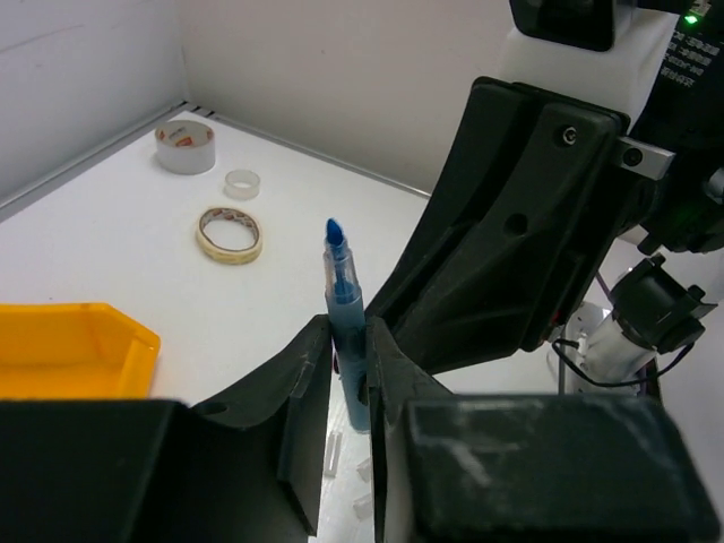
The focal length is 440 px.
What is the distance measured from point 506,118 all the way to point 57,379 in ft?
1.466

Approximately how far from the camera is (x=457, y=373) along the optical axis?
0.505 m

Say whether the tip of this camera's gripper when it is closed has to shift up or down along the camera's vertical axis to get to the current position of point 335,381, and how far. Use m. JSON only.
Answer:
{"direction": "down", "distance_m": 0.095}

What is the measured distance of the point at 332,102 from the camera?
77.6 cm

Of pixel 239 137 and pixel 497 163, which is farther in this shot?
pixel 239 137

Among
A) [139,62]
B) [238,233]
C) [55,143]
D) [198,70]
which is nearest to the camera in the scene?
[238,233]

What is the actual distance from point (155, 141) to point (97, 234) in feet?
0.737

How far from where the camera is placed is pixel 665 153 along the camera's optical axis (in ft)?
0.462

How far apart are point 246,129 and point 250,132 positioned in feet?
0.057

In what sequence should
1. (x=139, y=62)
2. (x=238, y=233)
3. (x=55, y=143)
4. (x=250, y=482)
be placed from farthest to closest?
(x=139, y=62), (x=55, y=143), (x=238, y=233), (x=250, y=482)

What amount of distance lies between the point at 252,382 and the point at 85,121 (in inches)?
29.68

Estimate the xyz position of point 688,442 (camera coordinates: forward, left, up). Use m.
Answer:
(0.504, -0.373, -0.191)

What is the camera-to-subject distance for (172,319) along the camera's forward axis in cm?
48.0

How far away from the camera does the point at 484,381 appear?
505mm

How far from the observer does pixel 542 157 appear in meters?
0.148

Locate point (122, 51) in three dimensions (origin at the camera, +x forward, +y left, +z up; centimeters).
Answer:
(68.5, 38.1, 35.4)

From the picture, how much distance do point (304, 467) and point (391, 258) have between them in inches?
21.17

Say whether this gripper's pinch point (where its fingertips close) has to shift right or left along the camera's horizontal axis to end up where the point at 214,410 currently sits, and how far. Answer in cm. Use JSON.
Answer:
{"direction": "left", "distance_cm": 1.9}

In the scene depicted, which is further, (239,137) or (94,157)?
(239,137)

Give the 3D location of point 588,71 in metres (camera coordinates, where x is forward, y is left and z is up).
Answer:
(0.145, -0.074, 0.068)

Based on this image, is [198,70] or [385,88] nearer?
[385,88]

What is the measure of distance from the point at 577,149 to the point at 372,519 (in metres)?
0.354

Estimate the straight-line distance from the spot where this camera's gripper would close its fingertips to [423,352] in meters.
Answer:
0.032

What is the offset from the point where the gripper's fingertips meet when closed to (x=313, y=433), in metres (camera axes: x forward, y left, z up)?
(-0.047, 0.006, -0.020)

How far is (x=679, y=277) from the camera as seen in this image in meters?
0.421

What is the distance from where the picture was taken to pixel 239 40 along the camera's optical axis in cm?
75.4

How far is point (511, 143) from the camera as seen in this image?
0.158 meters
